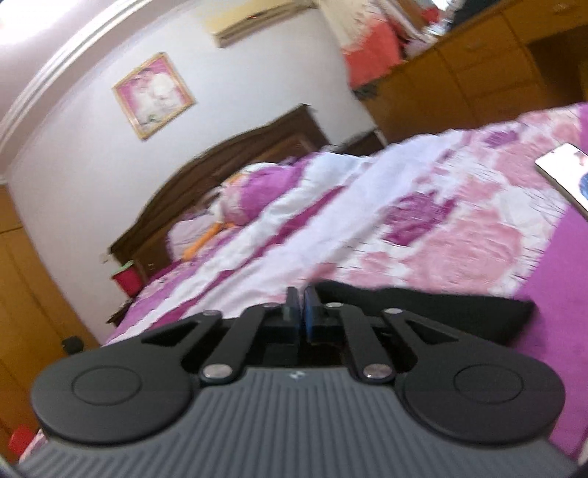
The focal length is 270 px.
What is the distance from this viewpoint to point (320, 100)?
2211 mm

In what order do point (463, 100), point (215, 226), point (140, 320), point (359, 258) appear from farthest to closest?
1. point (215, 226)
2. point (463, 100)
3. point (140, 320)
4. point (359, 258)

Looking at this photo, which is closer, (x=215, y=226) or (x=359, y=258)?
(x=359, y=258)

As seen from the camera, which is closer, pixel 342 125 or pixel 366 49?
pixel 366 49

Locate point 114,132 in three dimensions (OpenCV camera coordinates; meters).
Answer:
(-1.649, -0.859, 1.940)

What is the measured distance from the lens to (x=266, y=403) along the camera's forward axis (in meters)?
0.046

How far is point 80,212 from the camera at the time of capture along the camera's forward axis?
1.980 m

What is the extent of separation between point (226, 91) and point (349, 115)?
110.4 cm

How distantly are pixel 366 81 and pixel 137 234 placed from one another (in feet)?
7.590

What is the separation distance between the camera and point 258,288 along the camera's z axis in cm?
42.9

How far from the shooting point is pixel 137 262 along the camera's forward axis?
2035 mm

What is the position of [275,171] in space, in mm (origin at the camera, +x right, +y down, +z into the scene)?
(-94, -241, 1153)

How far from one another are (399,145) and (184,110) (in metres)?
2.041

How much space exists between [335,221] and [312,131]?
74.10 inches

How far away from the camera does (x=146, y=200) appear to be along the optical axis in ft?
6.866

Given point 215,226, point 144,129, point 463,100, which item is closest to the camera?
point 463,100

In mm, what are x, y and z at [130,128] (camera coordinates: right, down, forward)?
(-1473, -879, 1969)

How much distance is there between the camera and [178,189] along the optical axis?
209.1 cm

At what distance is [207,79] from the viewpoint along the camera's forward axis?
202.1 centimetres

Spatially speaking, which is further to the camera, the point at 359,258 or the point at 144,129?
the point at 144,129

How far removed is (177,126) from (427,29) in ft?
6.663

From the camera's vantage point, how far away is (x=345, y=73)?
219.8 cm

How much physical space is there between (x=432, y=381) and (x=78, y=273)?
302.1 cm
